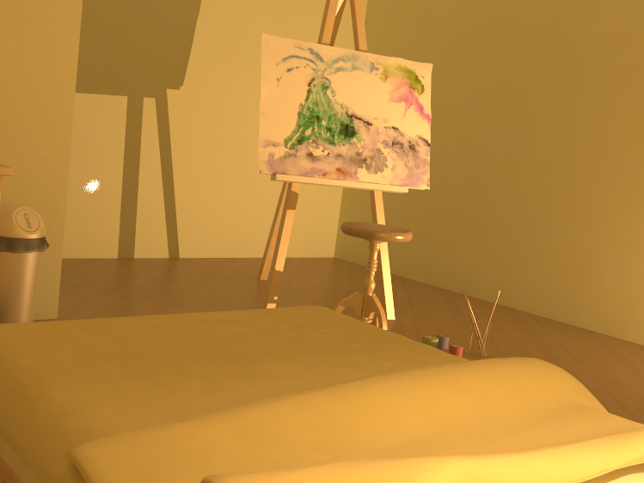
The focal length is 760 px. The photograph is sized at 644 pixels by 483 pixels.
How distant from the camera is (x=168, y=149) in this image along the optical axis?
5.18 meters

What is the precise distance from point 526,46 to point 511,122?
0.49 m

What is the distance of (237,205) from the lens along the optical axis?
223 inches

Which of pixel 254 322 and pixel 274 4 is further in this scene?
pixel 274 4

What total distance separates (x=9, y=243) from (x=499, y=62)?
3572 millimetres

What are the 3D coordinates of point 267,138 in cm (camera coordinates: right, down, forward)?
(-28, -53, 389)

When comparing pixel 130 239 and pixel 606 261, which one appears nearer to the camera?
pixel 606 261

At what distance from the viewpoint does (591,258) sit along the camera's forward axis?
15.5ft

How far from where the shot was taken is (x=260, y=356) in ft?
5.63

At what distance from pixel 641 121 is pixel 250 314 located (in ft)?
10.8

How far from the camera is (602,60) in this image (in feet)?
15.4

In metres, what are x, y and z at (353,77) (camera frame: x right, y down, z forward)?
(0.17, -0.89, 4.15)

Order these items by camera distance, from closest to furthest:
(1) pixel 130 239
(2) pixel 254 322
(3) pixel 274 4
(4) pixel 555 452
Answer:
(4) pixel 555 452 < (2) pixel 254 322 < (1) pixel 130 239 < (3) pixel 274 4

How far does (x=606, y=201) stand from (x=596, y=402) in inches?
123

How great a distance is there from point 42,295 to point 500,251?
3094 mm

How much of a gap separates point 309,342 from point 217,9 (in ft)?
12.8

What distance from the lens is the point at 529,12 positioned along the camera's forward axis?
5070 mm

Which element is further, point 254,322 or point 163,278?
point 163,278

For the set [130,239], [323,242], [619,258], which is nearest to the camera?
[619,258]

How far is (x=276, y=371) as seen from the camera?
5.30ft

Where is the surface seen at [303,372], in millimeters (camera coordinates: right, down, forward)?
(-39, 282, 1638)

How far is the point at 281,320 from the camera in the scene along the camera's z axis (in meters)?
2.08

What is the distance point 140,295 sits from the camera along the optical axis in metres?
4.06
